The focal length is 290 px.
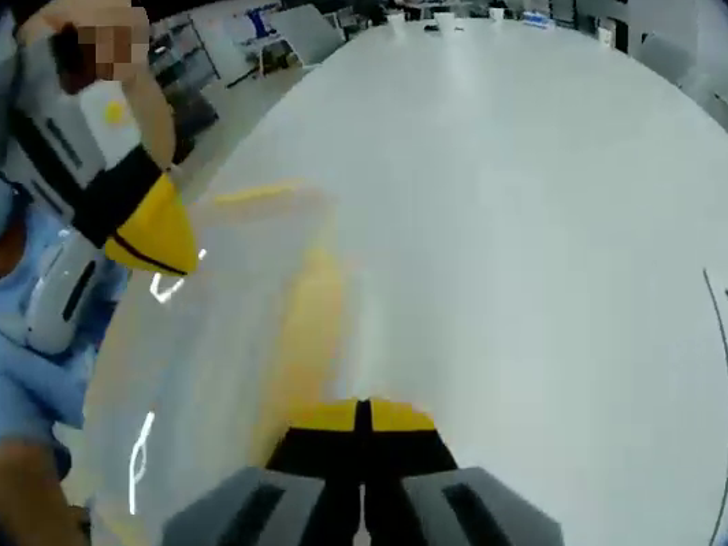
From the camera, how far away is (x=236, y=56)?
3.54m

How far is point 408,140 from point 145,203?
0.884 ft

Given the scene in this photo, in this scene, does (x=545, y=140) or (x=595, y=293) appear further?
(x=545, y=140)

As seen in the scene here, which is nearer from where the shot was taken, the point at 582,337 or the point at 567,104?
the point at 582,337

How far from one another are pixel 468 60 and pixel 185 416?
712 mm

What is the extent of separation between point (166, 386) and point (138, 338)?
3.25 inches

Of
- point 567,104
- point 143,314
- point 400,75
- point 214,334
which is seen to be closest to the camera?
point 214,334

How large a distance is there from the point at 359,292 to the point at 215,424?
0.445 ft

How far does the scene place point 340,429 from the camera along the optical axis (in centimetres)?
8.1

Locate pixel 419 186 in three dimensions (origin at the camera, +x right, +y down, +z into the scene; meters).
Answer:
(0.047, -0.074, 0.235)

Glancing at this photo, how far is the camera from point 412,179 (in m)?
0.24

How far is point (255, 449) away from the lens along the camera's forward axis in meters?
0.14

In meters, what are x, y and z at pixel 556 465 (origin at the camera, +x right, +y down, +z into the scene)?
(0.097, 0.097, 0.095)

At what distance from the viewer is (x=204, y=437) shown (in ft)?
0.49

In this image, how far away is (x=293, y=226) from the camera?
24.6 cm

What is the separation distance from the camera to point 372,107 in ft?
1.20

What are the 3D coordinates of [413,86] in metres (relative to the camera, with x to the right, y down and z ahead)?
(0.081, -0.303, 0.392)

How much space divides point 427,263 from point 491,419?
10.7cm

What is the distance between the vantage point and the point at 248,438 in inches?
5.72

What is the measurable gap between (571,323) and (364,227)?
6.41 inches

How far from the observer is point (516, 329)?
146 millimetres

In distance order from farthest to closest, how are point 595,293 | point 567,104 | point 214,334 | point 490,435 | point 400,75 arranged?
point 400,75
point 567,104
point 214,334
point 595,293
point 490,435
